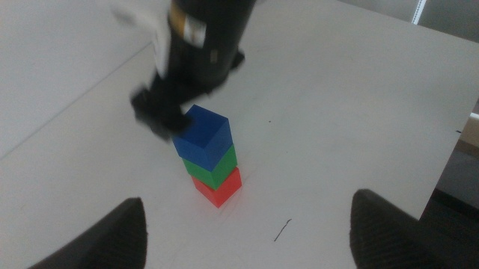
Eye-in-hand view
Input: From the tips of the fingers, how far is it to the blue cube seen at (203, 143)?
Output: 25.1cm.
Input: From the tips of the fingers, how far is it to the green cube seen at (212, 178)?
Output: 30.0cm.
